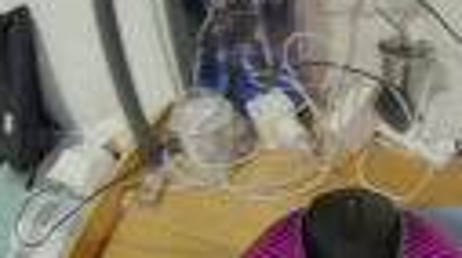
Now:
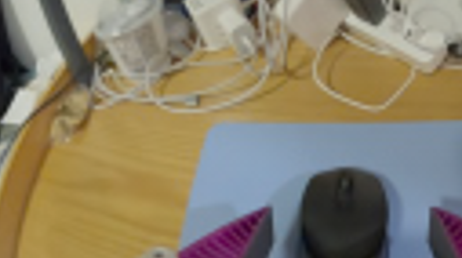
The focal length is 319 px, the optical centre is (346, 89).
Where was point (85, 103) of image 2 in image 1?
[158, 183]
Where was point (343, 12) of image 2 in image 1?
[377, 123]
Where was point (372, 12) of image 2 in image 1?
[400, 124]
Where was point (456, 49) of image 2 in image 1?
out of view
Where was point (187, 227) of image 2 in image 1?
out of view
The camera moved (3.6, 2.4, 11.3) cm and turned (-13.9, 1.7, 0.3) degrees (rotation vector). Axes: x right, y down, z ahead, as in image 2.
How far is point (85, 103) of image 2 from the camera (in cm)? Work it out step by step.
Same point in image 1: (158, 183)
Lens distortion: too large to triangulate
Estimated depth ≈ 28.6 cm
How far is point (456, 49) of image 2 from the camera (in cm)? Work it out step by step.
Same point in image 1: out of view, so can't triangulate
Estimated depth ≈ 35.6 cm
